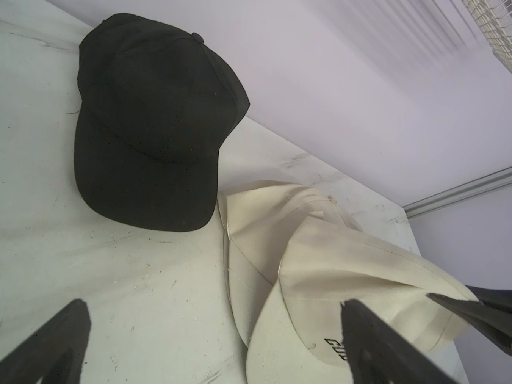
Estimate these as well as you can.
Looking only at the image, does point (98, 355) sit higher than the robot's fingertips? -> No.
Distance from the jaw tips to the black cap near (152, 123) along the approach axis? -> ~201 mm.
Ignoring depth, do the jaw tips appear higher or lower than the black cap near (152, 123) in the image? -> Lower.
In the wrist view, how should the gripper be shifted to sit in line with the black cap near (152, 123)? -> Left: 70 mm / up: 7 mm.
